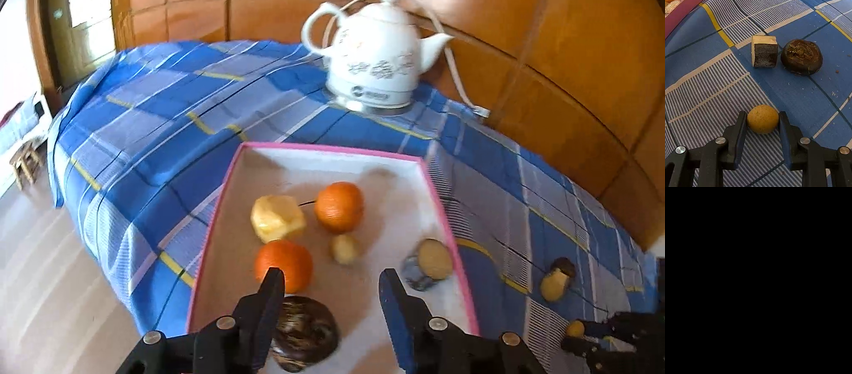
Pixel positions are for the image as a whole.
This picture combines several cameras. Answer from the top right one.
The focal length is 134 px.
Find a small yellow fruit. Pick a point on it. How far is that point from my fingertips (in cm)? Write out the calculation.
Where the fingertips would meet: pixel (763, 116), depth ≈ 12.9 cm
Small yellow fruit: pixel (762, 119), depth ≈ 10.3 cm
Ahead = object depth - fingertip depth = 10.3 - 12.9 = -2.6 cm
Right of the fingertips ≈ -0.1 cm
Down from the fingertips ≈ -0.5 cm
Distance = √(ahead² + right² + down²) = √((-2.6)² + (-0.1)² + (-0.5)²) = 2.6 cm
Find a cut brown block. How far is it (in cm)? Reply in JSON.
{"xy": [764, 54], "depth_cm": 12.2}
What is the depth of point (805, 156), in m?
0.07
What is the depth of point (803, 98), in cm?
13.3
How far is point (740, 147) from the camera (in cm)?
8.0
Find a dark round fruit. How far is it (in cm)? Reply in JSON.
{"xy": [801, 57], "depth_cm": 12.8}
